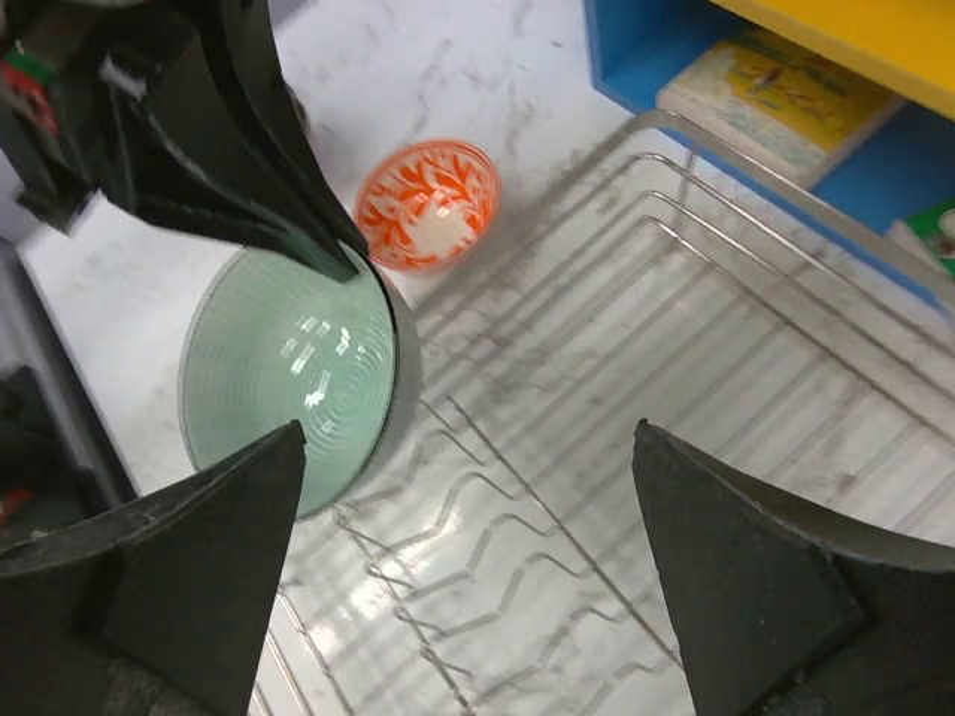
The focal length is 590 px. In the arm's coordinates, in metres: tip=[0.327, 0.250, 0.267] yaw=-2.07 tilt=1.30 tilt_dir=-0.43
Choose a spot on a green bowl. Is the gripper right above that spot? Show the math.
Green bowl: at (287, 343)
Spot straight below the gripper: (577, 548)
Offset right in the picture ≈ -0.104 m
Offset up in the picture ≈ 0.073 m
Picture right, in the arm's axes = (cos(yaw), sin(yaw)) = (cos(-2.07), sin(-2.07)) = (-0.479, -0.878)
Picture up, in the arm's axes = (-sin(yaw), cos(yaw)) = (0.878, -0.479)
Move = offset right · picture right + offset up · picture up = -0.104 · (-0.479, -0.878) + 0.073 · (0.878, -0.479) = (0.114, 0.056) m
Target = tip + move = (0.327, 0.250) + (0.114, 0.056) = (0.441, 0.306) m
Length of the move = √(0.114² + 0.056²) = 0.127 m
Lined up (within 0.02 m)? 0.127 ≥ 0.02, so no
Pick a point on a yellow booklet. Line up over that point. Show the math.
Yellow booklet: at (781, 103)
Spot straight below the gripper: (577, 548)
Offset right in the picture ≈ 0.171 m
Offset up in the picture ≈ 0.284 m
Picture right, in the arm's axes = (cos(yaw), sin(yaw)) = (cos(-2.07), sin(-2.07)) = (-0.479, -0.878)
Picture up, in the arm's axes = (-sin(yaw), cos(yaw)) = (0.878, -0.479)
Move = offset right · picture right + offset up · picture up = 0.171 · (-0.479, -0.878) + 0.284 · (0.878, -0.479) = (0.167, -0.286) m
Target = tip + move = (0.327, 0.250) + (0.167, -0.286) = (0.494, -0.036) m
Length of the move = √(0.167² + (-0.286)²) = 0.331 m
Lined up already (within 0.02 m)? 0.331 ≥ 0.02, so no
